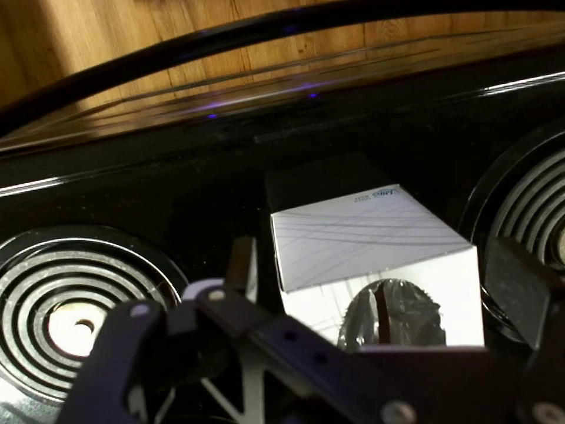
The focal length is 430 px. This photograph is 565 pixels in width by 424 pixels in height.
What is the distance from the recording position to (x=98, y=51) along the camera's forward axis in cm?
120.2

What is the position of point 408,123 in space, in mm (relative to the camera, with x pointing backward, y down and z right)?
(-341, -71, 100)

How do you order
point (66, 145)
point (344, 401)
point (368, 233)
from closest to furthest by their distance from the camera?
point (344, 401) → point (368, 233) → point (66, 145)

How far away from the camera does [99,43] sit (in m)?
1.195

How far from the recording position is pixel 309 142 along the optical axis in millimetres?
341

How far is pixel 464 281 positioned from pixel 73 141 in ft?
0.965

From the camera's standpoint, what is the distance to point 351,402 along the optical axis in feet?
0.233

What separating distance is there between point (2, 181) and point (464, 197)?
1.214 feet

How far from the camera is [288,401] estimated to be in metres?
0.087

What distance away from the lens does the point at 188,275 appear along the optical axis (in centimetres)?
37.5

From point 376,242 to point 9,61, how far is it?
129.5 cm

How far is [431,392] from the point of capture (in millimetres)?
83

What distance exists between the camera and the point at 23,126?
1.286ft

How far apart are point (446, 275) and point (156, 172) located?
0.742 ft

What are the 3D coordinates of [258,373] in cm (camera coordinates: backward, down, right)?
(-9.6, 3.6, -0.5)

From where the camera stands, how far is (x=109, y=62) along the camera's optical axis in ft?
1.239

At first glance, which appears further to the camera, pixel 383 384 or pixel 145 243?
pixel 145 243

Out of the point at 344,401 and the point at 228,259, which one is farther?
the point at 228,259

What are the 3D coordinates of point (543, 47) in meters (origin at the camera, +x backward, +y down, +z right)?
(-0.330, -0.128, 0.202)

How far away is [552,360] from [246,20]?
367mm

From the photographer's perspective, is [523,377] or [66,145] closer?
[523,377]

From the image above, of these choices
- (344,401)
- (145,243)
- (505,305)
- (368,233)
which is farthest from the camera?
(145,243)

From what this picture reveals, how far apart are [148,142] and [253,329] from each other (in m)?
0.266
